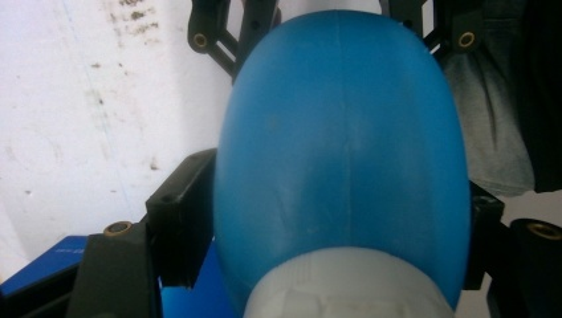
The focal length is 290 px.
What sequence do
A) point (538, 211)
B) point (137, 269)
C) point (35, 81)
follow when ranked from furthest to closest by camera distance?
point (538, 211) → point (35, 81) → point (137, 269)

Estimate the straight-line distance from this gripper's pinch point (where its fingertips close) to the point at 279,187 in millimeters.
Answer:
53

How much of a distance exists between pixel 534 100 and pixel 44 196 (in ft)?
1.767

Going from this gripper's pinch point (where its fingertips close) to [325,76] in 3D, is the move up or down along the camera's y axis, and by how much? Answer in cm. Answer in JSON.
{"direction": "up", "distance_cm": 2.0}

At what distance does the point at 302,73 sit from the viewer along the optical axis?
0.064m

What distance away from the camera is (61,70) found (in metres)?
0.257

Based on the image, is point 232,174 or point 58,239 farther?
point 58,239

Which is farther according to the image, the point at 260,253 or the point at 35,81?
the point at 35,81

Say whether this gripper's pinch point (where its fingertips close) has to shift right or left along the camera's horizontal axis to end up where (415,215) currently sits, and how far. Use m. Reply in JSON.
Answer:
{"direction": "right", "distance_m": 0.017}

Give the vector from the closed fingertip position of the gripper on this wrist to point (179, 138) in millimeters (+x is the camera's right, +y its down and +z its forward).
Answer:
(-106, -22, 159)

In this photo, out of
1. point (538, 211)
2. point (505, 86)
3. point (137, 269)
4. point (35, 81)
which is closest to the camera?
point (137, 269)

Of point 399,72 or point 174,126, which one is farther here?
point 174,126

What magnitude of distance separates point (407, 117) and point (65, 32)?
29.6 centimetres

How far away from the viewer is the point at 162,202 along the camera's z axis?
75 mm

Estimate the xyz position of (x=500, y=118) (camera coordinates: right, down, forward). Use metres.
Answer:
(0.251, -0.047, 0.327)

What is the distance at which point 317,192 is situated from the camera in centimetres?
5.9

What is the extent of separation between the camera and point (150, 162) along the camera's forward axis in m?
0.283

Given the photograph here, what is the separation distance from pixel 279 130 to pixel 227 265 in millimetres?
34

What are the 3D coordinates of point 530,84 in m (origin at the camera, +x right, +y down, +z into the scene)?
(0.265, -0.080, 0.303)

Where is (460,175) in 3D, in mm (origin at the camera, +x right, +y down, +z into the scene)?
(39, 3, 62)

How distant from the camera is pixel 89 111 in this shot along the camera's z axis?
269 millimetres

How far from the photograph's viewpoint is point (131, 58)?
0.247 meters

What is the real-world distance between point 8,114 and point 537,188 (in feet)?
1.927

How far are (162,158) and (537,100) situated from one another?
1.285 ft

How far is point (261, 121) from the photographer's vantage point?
6.3 cm

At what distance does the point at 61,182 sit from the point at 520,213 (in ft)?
3.940

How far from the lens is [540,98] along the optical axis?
0.982ft
